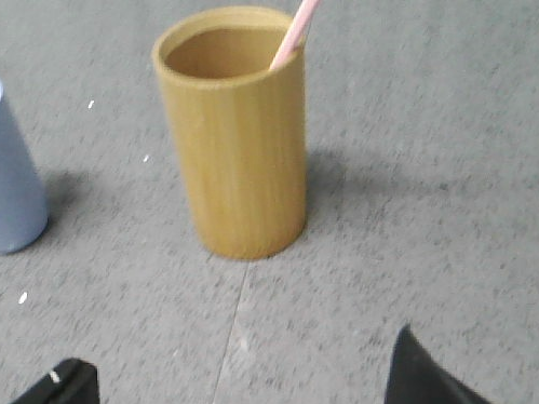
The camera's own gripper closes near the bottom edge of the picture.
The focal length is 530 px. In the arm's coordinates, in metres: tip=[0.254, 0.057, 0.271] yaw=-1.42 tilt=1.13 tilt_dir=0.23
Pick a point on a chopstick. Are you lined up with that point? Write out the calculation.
Chopstick: pixel (297, 30)
Going straight down, the gripper lands: below the image
Error right in the image ≈ 0.029 m
Error up in the image ≈ 0.196 m
Image right, in the arm's axes = (cos(yaw), sin(yaw)) = (cos(-1.42), sin(-1.42)) = (0.150, -0.989)
Image up, in the arm's axes = (-sin(yaw), cos(yaw)) = (0.989, 0.150)
Move = error right · image right + error up · image up = 0.029 · (0.150, -0.989) + 0.196 · (0.989, 0.150) = (0.198, 0.001) m
Goal = tip + move = (0.254, 0.057) + (0.198, 0.001) = (0.452, 0.058) m
Length of the move = √(0.198² + 0.001²) = 0.198 m
Lined up (within 0.02 m)? 0.198 ≥ 0.02, so no
